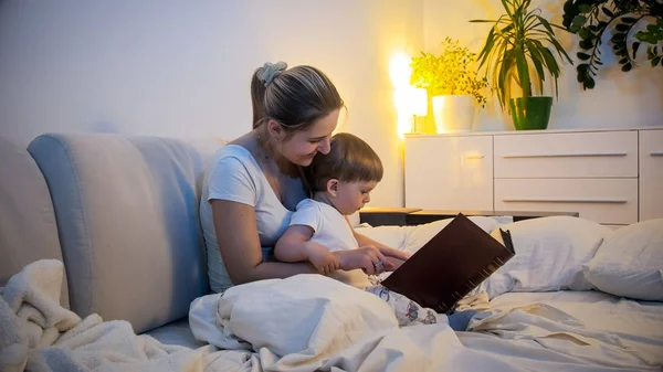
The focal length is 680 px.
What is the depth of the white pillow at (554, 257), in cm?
202.1
